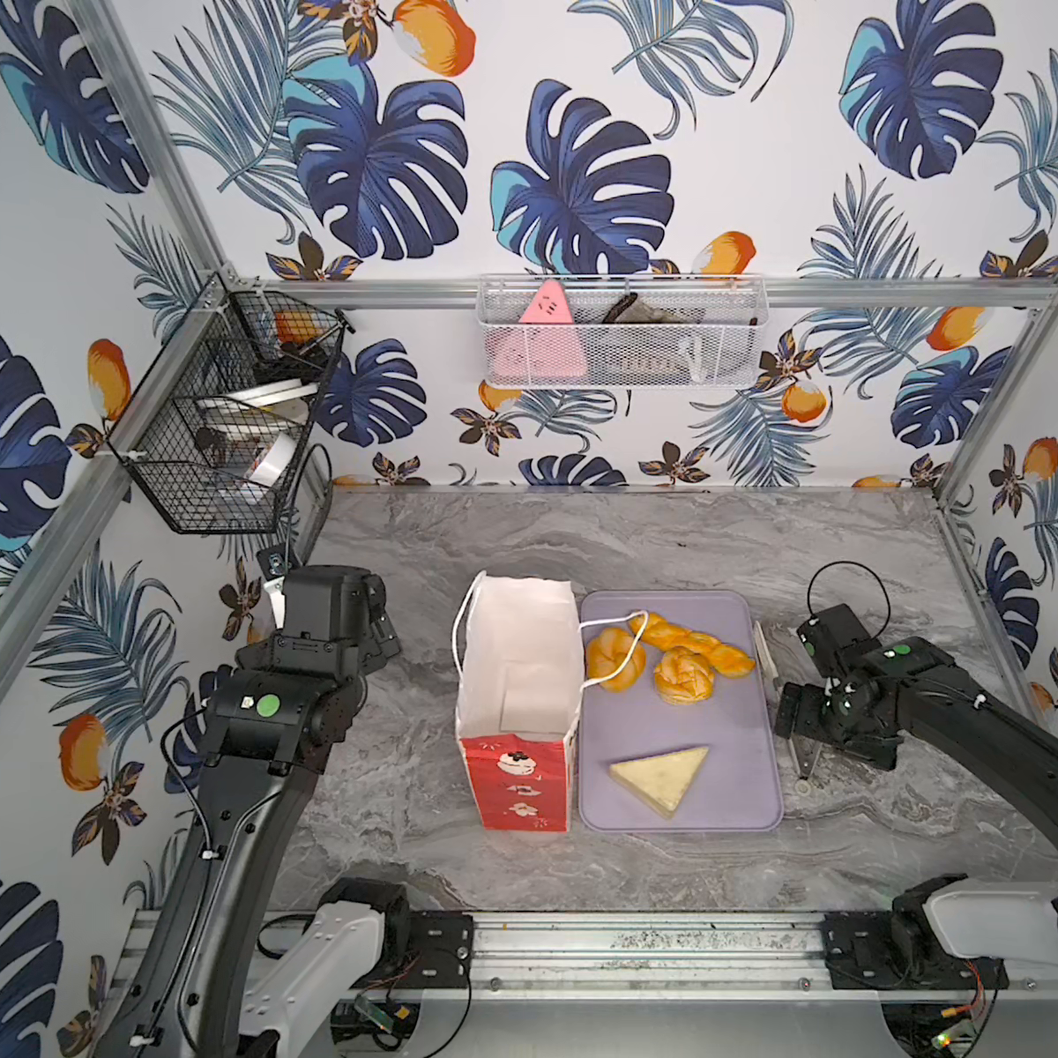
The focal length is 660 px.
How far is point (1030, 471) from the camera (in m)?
1.04
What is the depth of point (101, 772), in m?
0.74
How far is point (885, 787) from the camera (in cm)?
88.5
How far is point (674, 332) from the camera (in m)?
0.95
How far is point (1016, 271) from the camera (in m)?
0.94
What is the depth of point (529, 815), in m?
0.81
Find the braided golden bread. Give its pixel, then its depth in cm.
(682, 676), 94.4 cm
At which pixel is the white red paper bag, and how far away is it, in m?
(517, 652), 0.915 m
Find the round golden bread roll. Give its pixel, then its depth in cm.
(616, 661), 97.3 cm
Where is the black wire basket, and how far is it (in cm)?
(218, 431), 82.8 cm
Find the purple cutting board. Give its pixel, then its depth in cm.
(739, 786), 88.1 cm
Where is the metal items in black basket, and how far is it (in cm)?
(252, 434), 83.9 cm
